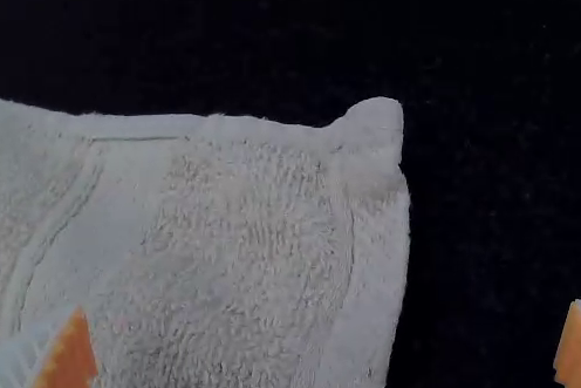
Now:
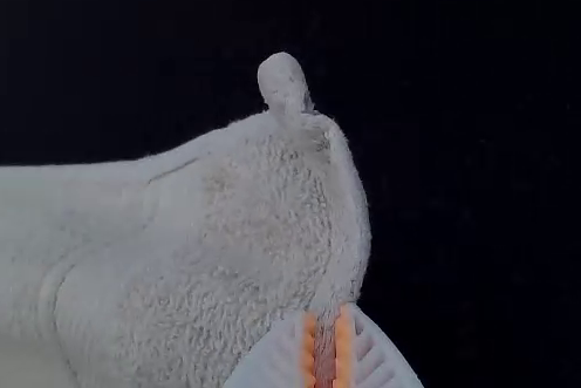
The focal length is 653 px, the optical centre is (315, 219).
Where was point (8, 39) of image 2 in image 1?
out of view
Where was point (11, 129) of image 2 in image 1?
out of view
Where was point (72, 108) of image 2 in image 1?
out of view
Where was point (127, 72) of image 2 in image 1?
out of view
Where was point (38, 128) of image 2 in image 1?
out of view
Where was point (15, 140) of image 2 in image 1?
out of view
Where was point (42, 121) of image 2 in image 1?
out of view
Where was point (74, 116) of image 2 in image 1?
out of view
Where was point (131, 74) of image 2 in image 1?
out of view
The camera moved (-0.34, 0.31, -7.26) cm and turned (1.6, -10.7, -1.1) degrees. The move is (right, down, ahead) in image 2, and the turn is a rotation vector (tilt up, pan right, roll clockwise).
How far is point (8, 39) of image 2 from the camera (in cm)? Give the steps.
In image 1: out of view, so can't triangulate
Depth by eye ≈ 41.2 cm
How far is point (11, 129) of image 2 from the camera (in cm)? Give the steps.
In image 1: out of view, so can't triangulate
Depth by eye ≈ 34.4 cm
